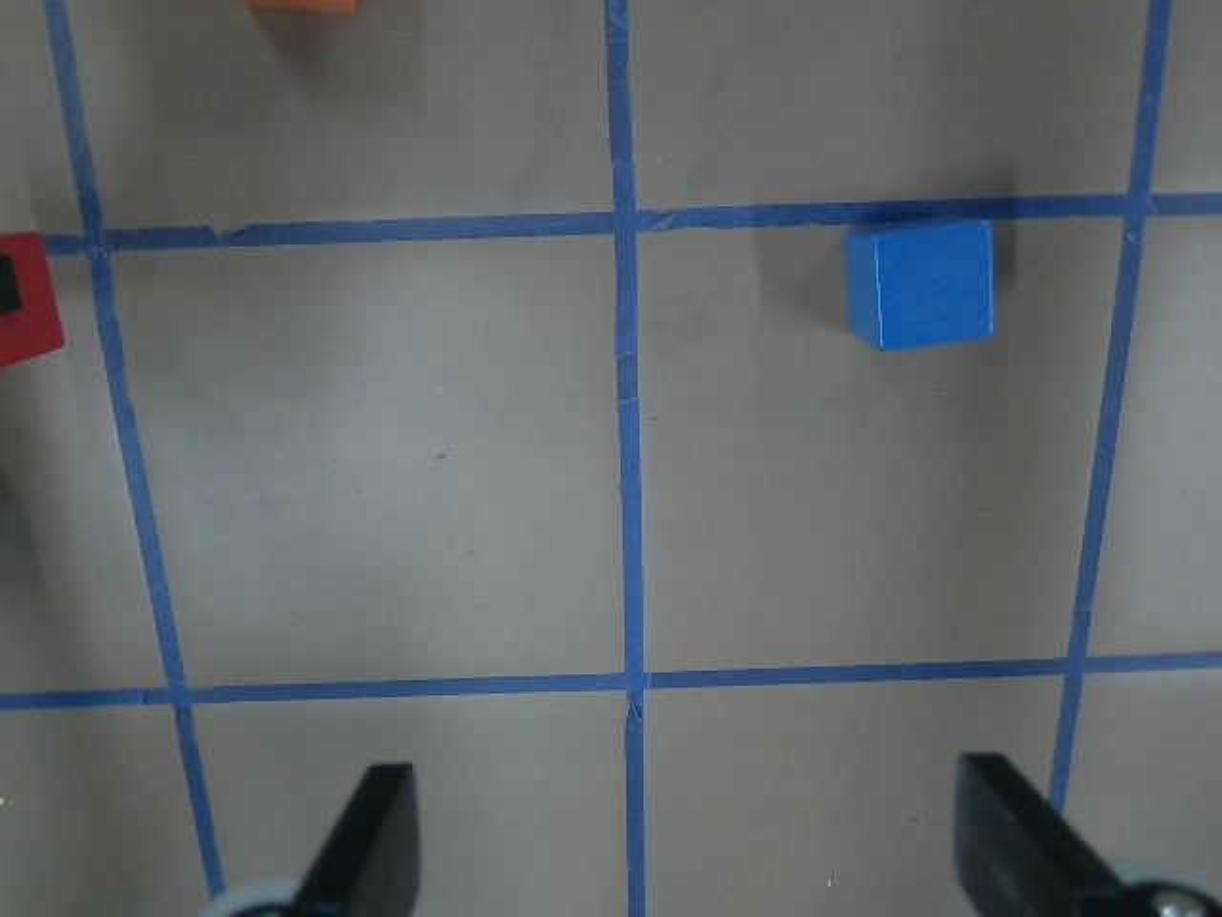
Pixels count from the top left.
### If the blue block near column 919, row 276 were mistakenly moved to exactly where the red block near column 31, row 329 is, would it shift to the left or right?
left

### Which side of the blue block near column 919, row 276, right or left in the camera view, faces away from the red block near column 31, row 329?
right

